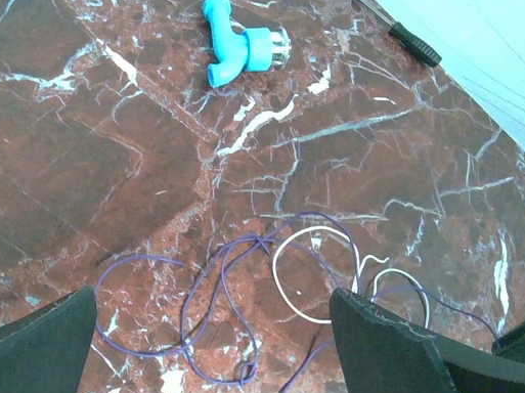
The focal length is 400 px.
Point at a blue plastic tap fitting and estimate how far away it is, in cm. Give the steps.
Position in the image: (261, 48)
Edge pixels: (213, 42), (287, 36)
Apparent span = sqrt((287 - 213)^2 + (42 - 36)^2) = 74 px
Real span: about 6.8 cm
Distance from the camera = focal length * real span / apparent span = 400 * 6.8 / 74 = 36.8 cm
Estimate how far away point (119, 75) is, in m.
0.341
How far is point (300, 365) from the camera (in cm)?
30.4
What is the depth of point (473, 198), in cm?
44.4
